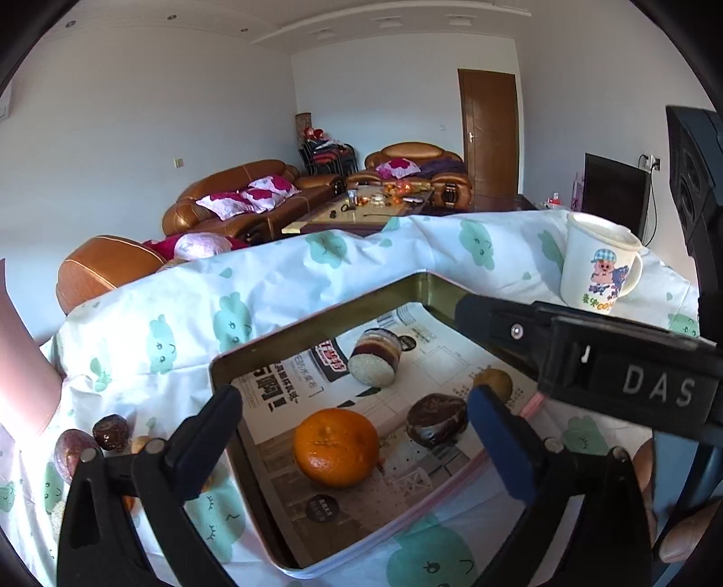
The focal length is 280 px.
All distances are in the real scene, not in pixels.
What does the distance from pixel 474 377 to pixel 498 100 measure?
4599 mm

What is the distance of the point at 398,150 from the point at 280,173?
1.67 metres

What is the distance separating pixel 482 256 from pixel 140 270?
115.1 cm

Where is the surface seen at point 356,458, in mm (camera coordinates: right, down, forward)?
(1, 75, 124)

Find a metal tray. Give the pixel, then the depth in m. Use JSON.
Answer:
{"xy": [316, 323], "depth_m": 0.212}

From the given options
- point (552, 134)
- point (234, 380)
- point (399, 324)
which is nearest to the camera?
point (234, 380)

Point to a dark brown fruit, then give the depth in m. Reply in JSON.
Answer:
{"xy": [436, 419], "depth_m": 0.137}

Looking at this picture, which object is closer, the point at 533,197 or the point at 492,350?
the point at 492,350

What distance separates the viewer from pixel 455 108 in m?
3.09

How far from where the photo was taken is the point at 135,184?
1685 mm

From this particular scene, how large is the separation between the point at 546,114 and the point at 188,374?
12.991 feet

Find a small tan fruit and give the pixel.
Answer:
[495,382]

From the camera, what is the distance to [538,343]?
73 mm

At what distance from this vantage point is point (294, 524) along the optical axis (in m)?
0.12

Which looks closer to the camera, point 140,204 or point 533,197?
point 140,204

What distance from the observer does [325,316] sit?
213mm

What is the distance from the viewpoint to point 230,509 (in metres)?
0.12

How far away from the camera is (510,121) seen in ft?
9.65

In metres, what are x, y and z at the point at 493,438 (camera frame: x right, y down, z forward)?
(0.048, 0.044, 0.078)

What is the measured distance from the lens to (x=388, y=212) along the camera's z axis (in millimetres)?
1686
